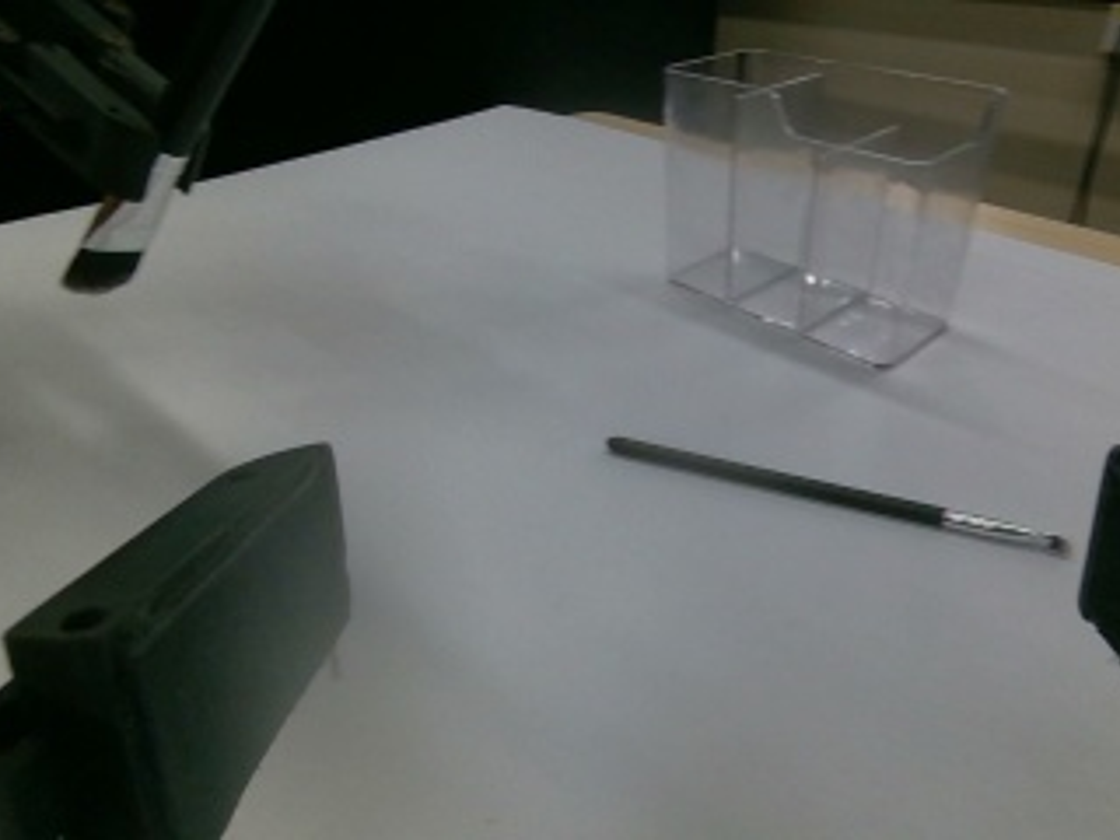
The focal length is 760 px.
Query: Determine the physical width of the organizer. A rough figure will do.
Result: Best guess: 5 inches.
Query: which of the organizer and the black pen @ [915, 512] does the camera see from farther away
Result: The organizer lies farther out.
